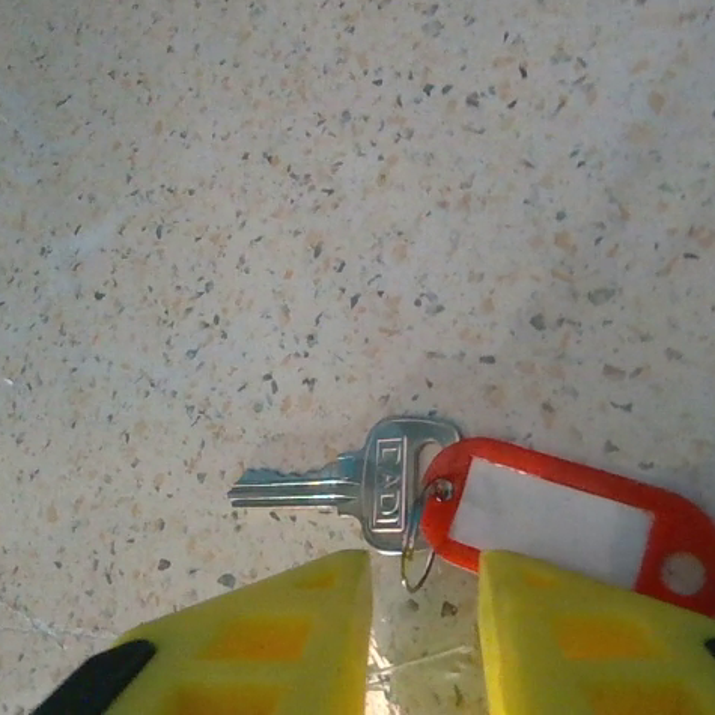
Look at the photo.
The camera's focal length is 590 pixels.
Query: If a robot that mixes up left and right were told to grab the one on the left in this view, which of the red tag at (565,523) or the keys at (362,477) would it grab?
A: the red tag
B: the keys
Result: A: the red tag
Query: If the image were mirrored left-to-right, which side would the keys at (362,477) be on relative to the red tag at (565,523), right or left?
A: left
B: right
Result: B: right
